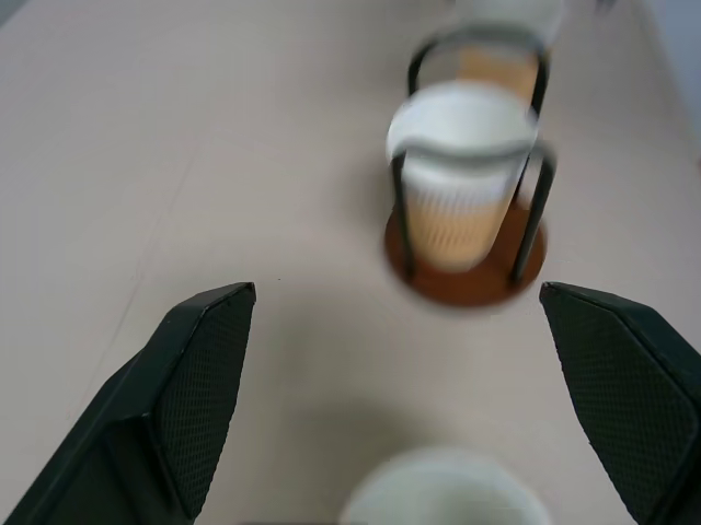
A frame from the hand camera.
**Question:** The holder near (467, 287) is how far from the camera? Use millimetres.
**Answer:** 265

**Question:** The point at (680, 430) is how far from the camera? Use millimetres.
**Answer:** 61

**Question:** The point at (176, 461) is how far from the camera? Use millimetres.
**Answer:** 63

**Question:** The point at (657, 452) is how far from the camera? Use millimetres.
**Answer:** 65

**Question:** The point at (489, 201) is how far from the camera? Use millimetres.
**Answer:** 218

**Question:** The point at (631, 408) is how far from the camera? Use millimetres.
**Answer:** 71

